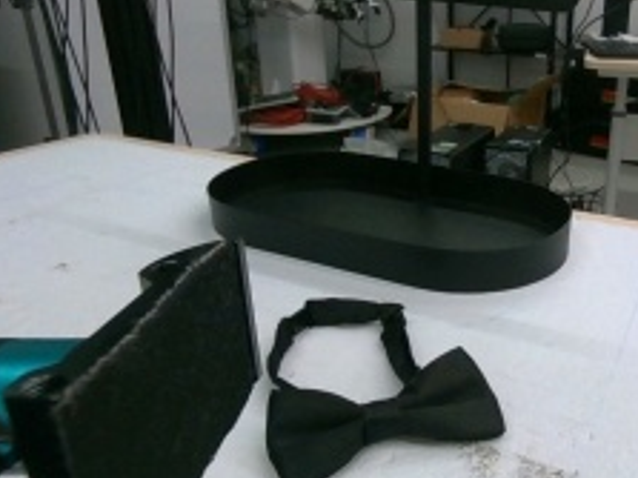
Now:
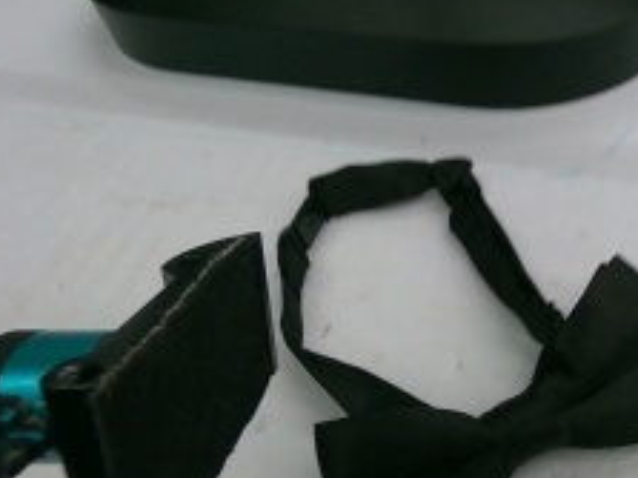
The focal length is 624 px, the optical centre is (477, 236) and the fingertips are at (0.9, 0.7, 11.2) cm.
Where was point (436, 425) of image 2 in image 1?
[333, 402]
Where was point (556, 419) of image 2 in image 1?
[400, 412]
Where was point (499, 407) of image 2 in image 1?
[371, 402]
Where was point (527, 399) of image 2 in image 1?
[388, 402]
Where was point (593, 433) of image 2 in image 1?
[419, 425]
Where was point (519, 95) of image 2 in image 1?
[452, 284]
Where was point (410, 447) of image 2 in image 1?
[317, 410]
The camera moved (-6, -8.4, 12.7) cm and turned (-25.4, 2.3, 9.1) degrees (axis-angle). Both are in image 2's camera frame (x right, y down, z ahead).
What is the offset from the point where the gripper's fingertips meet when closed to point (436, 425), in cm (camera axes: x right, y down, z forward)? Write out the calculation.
Same point in image 1: (333, 402)
Lens distortion: small
Corrected for the turn = (333, 402) rotated by (25.4, -2.3, -9.1) degrees = (316, 144)
Disparity in y = 144 - 425 = -281 px
Pixels from centre = 144 - 236 = -92 px
Depth = (focal length * move down - pixels from centre * move ahead) / disparity = (624 * (-8.4) - (-92) * 12.7) / (-281) = (-5241.6 - (-1168.4)) / (-281) = -4073.2 / (-281) = 14.5 cm
Right of the camera = (x - centre x) * depth / focal length = (436 - 477) * 14.5 / 624 = -1.0 cm
Down from the camera = (y - centre y) * depth / focal length = (425 - 236) * 14.5 / 624 = 4.4 cm
From the fingertips = (right, down, depth) - fingertips = (-1.0, 4.4, 14.5) - (0.9, 0.7, 11.2) = (-1.9, 3.7, 3.3) cm
Between the fingers? no
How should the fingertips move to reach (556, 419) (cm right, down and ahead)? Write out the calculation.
Same point in image 1: (400, 412)
Lens distortion: small
Corrected for the turn = (400, 412) rotated by (25.4, -2.3, -9.1) degrees = (383, 143)
Disparity in y = 143 - 419 = -276 px
Pixels from centre = 143 - 236 = -93 px
Depth = (focal length * move down - pixels from centre * move ahead) / disparity = (624 * (-8.4) - (-93) * 12.7) / (-276) = (-5241.6 - (-1181.1)) / (-276) = -4060.5 / (-276) = 14.7 cm
Right of the camera = (x - centre x) * depth / focal length = (556 - 477) * 14.7 / 624 = 1.9 cm
Down from the camera = (y - centre y) * depth / focal length = (419 - 236) * 14.7 / 624 = 4.3 cm
From the fingertips = (right, down, depth) - fingertips = (1.9, 4.3, 14.7) - (0.9, 0.7, 11.2) = (1.0, 3.6, 3.5) cm
Between the fingers? no
